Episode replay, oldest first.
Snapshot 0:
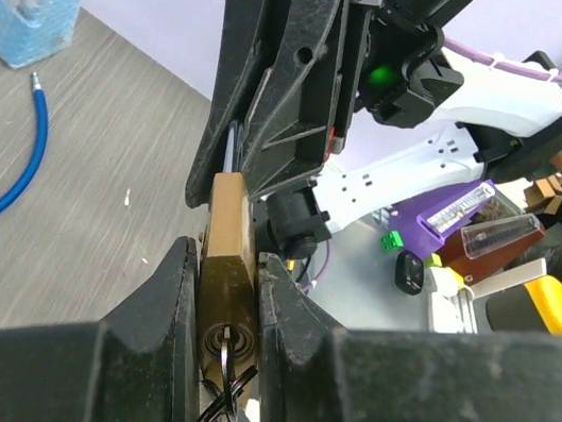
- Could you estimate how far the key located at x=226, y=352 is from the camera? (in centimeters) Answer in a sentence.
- Seen from the camera, the key located at x=226, y=352 lies at a depth of 11.4 centimeters.
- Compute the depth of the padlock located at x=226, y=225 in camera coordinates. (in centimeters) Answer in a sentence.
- Measured from the camera, the padlock located at x=226, y=225 is 12.3 centimeters away.
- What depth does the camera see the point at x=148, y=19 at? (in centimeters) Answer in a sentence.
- The point at x=148, y=19 appears at a camera distance of 73.8 centimeters.
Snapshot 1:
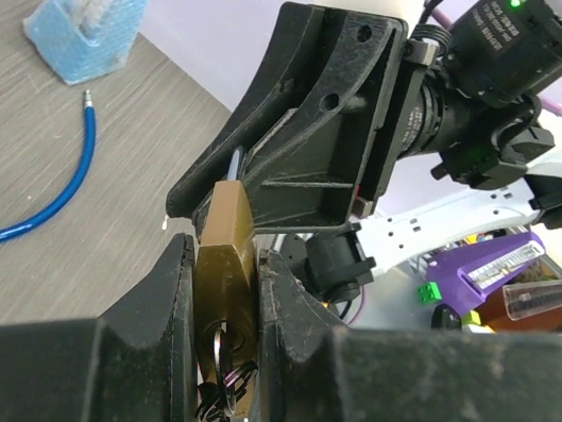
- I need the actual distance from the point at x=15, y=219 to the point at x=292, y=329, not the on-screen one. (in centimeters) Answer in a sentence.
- From the point at x=15, y=219 to the point at x=292, y=329 it is 46.2 centimeters.
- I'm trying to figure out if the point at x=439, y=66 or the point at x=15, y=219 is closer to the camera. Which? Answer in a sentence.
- Comparing how far the point at x=439, y=66 and the point at x=15, y=219 are from the camera, the nearer is the point at x=439, y=66.
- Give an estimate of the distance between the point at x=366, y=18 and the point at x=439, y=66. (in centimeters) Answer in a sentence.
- The estimated distance from the point at x=439, y=66 to the point at x=366, y=18 is 8.4 centimeters.
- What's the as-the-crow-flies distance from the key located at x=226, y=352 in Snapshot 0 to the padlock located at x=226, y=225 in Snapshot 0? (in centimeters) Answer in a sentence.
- The distance of the key located at x=226, y=352 in Snapshot 0 from the padlock located at x=226, y=225 in Snapshot 0 is about 3.3 centimeters.
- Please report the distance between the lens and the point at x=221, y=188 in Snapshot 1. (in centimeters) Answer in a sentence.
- From where the picture was taken, the point at x=221, y=188 in Snapshot 1 is about 14.1 centimeters away.
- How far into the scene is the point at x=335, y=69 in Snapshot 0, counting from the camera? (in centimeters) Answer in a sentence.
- The point at x=335, y=69 in Snapshot 0 has a depth from the camera of 22.7 centimeters.
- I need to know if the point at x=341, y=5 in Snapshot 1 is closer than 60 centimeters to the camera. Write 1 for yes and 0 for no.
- 1
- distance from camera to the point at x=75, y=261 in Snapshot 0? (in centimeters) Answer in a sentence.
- As far as I can tell, the point at x=75, y=261 in Snapshot 0 is 49.9 centimeters from the camera.
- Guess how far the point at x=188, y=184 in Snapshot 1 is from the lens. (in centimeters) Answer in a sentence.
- The z-distance from the camera to the point at x=188, y=184 in Snapshot 1 is 20.1 centimeters.
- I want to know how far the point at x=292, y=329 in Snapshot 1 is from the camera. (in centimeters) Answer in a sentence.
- The point at x=292, y=329 in Snapshot 1 has a depth from the camera of 8.4 centimeters.
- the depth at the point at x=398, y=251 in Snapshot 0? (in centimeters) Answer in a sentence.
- Looking through the camera, the point at x=398, y=251 in Snapshot 0 is about 94.4 centimeters away.
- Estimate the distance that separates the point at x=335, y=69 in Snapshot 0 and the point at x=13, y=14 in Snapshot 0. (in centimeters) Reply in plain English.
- Straight-line distance, the point at x=335, y=69 in Snapshot 0 to the point at x=13, y=14 in Snapshot 0: 48.8 centimeters.
